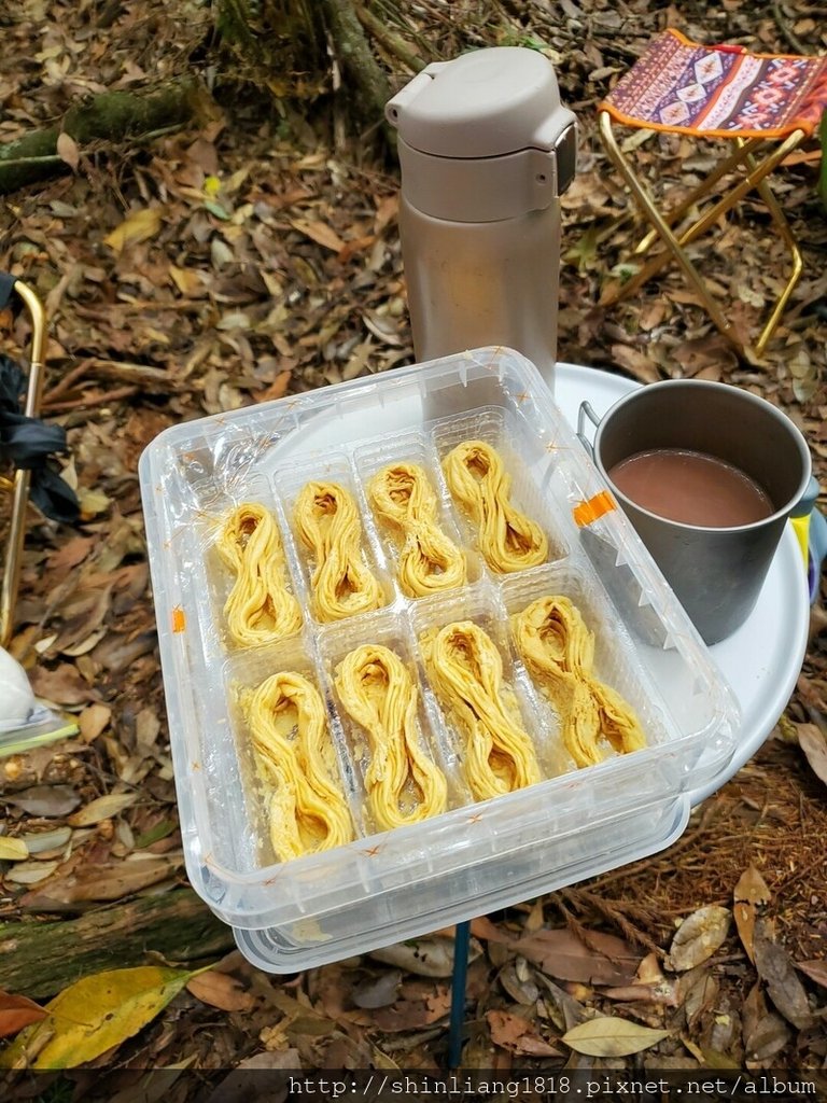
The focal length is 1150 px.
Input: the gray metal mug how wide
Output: 3.3 in
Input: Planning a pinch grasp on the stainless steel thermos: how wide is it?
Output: 2.7 in
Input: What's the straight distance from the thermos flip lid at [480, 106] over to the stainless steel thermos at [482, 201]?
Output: 1.6 in
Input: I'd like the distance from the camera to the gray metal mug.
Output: 20.6 in
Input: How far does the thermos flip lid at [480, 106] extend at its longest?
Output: 2.8 in
